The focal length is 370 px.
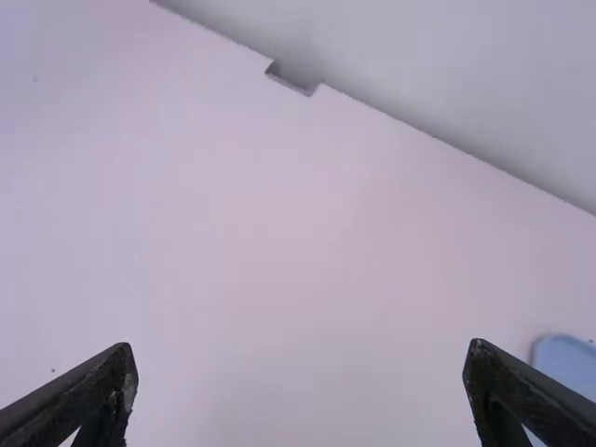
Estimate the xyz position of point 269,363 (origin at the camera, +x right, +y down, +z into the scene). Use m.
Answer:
(-0.025, 0.114, 0.305)

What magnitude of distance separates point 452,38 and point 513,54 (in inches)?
2.42

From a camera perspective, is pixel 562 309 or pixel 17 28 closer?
pixel 562 309

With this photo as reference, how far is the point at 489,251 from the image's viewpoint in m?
0.391

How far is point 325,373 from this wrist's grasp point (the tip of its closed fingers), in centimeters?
23.3

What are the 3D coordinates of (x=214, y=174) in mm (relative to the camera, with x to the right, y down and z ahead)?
(-86, -54, 373)

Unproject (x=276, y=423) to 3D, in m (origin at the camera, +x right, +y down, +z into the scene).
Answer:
(-0.018, 0.155, 0.287)

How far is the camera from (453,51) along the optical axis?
0.383 meters

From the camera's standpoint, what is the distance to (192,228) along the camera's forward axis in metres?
0.344

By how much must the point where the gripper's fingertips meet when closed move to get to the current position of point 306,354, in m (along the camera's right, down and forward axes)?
(0.006, 0.074, 0.219)

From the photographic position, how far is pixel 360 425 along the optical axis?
0.974 feet

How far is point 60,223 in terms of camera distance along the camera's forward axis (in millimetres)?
324

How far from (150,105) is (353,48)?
24.2 cm

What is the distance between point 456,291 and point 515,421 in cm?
30.5

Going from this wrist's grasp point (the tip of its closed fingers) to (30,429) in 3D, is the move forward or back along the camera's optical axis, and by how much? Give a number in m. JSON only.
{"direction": "back", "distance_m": 0.035}

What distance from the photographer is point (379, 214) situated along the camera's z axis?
0.387 m

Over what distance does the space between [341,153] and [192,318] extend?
0.236 meters

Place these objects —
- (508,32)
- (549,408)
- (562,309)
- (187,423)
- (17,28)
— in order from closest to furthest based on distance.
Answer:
(549,408) < (187,423) < (508,32) < (562,309) < (17,28)

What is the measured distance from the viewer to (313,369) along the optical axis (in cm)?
30.9

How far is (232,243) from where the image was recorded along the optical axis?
0.345 metres

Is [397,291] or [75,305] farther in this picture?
[397,291]

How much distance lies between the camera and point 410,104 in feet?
1.495

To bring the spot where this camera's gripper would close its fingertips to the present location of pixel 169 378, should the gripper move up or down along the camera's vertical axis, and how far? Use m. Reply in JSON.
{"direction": "down", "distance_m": 0.085}

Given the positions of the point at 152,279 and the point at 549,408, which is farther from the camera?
the point at 152,279

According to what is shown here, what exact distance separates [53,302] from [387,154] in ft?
1.186

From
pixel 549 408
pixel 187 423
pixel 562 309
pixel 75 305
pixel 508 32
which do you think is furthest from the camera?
pixel 562 309

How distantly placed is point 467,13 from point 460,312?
0.950 ft
